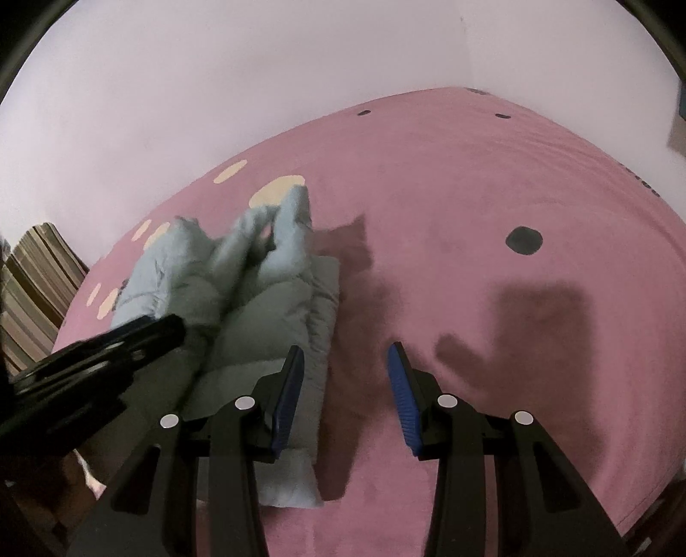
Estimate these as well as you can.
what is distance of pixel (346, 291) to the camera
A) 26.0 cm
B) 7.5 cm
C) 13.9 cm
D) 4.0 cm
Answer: A) 26.0 cm
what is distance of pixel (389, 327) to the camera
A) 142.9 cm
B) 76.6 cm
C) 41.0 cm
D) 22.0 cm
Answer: D) 22.0 cm
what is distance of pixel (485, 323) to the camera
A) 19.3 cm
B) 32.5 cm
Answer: A) 19.3 cm
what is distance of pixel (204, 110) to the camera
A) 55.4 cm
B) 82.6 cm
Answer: A) 55.4 cm
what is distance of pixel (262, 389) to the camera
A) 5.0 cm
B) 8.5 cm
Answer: B) 8.5 cm
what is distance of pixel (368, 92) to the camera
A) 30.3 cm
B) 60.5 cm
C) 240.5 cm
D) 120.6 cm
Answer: B) 60.5 cm
